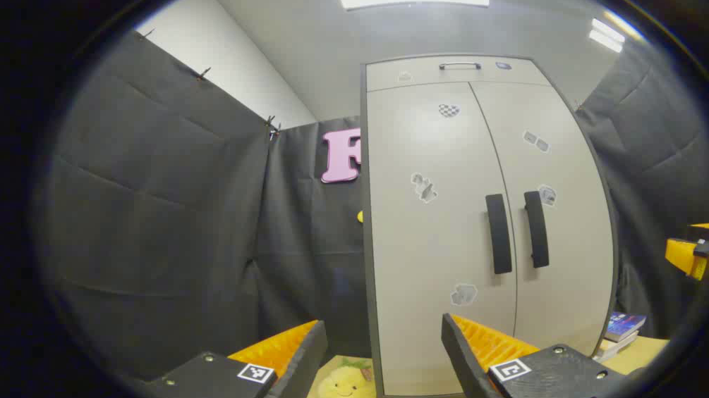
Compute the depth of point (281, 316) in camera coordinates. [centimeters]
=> From the viewpoint of this photo, point (281, 316) is 89.9 cm away.
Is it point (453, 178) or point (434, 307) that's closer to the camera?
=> Of the two, point (453, 178) and point (434, 307), the one nearest the camera is point (434, 307).
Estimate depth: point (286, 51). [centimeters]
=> The camera sees point (286, 51) at a depth of 180.9 cm.
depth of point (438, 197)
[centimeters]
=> The scene depth at point (438, 197) is 42.4 cm.
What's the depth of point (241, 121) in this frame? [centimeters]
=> Looking through the camera, point (241, 121) is about 106.9 cm away.
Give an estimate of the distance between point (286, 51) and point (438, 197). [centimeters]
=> The straight-line distance between point (286, 51) and point (438, 197) is 242.7 cm.
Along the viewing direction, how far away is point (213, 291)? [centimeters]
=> The depth of point (213, 291) is 67.9 cm.
